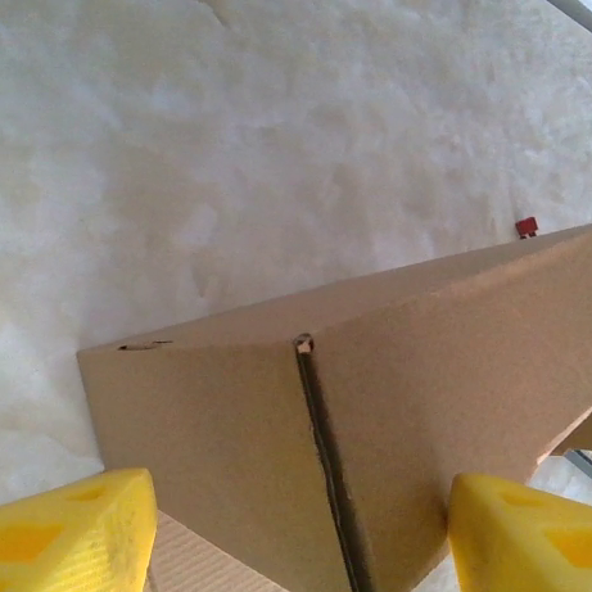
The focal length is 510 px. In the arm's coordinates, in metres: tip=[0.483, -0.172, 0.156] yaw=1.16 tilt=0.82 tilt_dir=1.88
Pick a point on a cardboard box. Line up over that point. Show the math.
Cardboard box: pixel (303, 426)
Spot straight below the gripper: (301, 496)
Gap right in the picture ≈ -0.006 m
Gap up in the picture ≈ 0.015 m
Picture right, in the arm's axes = (cos(yaw), sin(yaw)) = (cos(1.16), sin(1.16)) = (0.399, 0.917)
Picture up, in the arm's axes = (-sin(yaw), cos(yaw)) = (-0.917, 0.399)
Move = gap right · picture right + gap up · picture up = -0.006 · (0.399, 0.917) + 0.015 · (-0.917, 0.399) = (-0.016, 0.000) m
Target = tip + move = (0.483, -0.172) + (-0.016, 0.000) = (0.467, -0.172) m
Distance to move = √((-0.016)² + 0.000²) = 0.016 m
Lined up to begin with (within 0.02 m)? 0.016 < 0.02, so yes
